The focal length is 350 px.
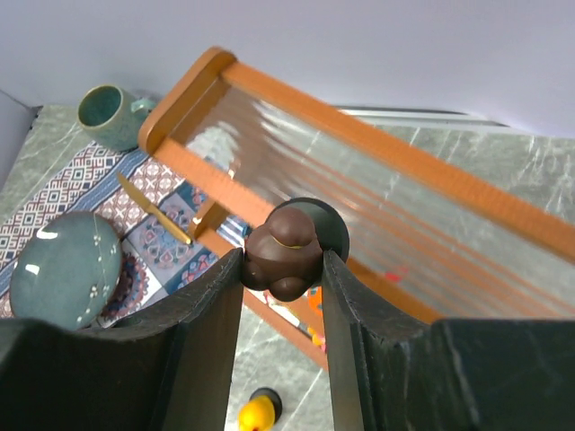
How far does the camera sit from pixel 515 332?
3.3 cm

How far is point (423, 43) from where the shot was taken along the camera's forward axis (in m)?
0.445

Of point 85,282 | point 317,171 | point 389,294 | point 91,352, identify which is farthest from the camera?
point 85,282

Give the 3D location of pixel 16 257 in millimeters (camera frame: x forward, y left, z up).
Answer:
(638, 507, -79)

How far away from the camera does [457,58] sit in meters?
0.455

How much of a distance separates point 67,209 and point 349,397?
720 millimetres

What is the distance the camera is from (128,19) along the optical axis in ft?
1.628

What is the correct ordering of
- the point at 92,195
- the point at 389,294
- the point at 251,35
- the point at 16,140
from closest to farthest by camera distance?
the point at 389,294 < the point at 251,35 < the point at 92,195 < the point at 16,140

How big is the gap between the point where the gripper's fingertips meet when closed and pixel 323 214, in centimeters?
3.6

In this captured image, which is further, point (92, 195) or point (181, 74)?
point (92, 195)

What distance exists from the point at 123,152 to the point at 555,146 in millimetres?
714

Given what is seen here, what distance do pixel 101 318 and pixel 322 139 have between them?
1.653ft

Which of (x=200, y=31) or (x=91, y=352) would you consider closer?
(x=91, y=352)

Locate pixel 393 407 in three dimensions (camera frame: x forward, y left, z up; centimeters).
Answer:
(5.1, -1.4, -2.8)

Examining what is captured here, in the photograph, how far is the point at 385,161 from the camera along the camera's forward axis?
0.235 metres

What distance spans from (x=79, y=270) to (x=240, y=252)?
57.1 cm

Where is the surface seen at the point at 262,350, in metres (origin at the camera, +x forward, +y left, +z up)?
(0.495, 0.044, -0.192)

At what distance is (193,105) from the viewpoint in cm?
28.6

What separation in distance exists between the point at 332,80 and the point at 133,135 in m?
0.363

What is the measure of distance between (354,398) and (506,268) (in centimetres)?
18.0

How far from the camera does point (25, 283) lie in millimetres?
593

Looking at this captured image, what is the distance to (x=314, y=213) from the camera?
17.3 centimetres

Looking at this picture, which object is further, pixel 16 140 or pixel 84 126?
pixel 16 140

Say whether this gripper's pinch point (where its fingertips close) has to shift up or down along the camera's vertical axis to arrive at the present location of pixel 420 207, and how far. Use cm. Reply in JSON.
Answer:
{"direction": "up", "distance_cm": 2.2}

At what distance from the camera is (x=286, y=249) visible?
0.129 m

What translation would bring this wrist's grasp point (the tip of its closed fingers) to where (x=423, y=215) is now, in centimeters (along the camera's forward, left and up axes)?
(7.6, -8.8, 1.7)

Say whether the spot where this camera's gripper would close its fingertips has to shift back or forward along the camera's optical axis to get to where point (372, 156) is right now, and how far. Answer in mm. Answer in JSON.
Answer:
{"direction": "forward", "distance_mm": 91}
